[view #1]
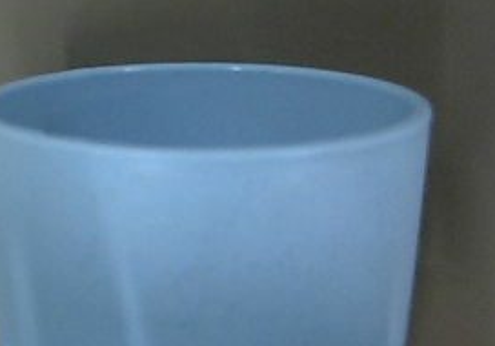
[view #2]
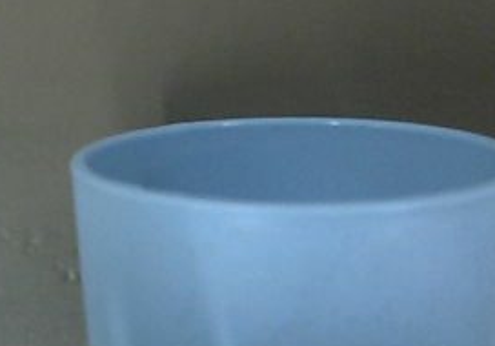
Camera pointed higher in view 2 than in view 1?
Yes.
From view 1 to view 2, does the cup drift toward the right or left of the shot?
Right.
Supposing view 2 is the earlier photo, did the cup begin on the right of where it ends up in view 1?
Yes.
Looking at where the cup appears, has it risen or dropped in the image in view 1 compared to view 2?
Risen.
